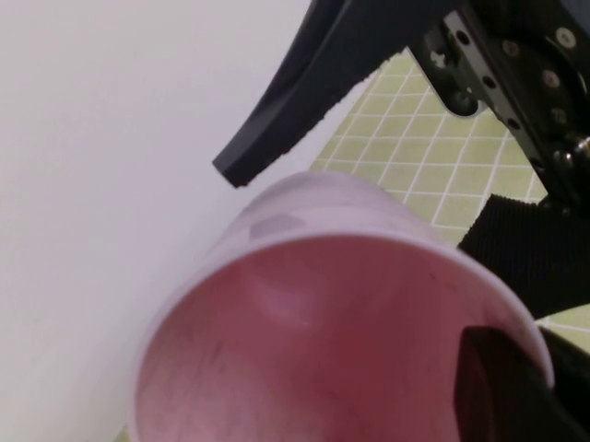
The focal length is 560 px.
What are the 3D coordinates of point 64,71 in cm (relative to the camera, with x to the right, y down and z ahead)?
(-17.4, -11.7, 42.5)

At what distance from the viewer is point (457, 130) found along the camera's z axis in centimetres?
72.7

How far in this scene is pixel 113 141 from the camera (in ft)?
1.542

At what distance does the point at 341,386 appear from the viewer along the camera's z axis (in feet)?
0.545

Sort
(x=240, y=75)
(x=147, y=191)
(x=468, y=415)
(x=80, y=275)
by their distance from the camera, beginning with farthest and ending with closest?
(x=240, y=75) → (x=147, y=191) → (x=80, y=275) → (x=468, y=415)

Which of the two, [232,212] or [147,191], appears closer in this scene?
[147,191]

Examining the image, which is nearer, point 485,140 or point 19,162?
point 19,162

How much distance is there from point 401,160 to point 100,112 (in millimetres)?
388

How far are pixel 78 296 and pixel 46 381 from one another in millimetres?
70

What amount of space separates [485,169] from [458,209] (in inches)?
2.84

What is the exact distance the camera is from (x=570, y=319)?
469 mm

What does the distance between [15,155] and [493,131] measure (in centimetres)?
54.1

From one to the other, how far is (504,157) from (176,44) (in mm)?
389

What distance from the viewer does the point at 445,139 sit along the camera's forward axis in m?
0.719

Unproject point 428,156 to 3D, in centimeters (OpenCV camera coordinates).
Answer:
(16.5, -8.8, 70.4)

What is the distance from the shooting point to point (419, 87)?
840 mm

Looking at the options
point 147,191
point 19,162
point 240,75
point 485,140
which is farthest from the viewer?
point 485,140

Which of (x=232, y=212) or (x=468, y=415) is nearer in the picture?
(x=468, y=415)

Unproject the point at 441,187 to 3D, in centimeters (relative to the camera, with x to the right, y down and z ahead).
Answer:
(16.7, -4.5, 65.0)

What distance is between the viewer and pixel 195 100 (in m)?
0.540

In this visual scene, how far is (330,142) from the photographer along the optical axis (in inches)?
31.31

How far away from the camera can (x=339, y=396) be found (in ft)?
0.538

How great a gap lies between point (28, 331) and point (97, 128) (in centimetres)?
16.7
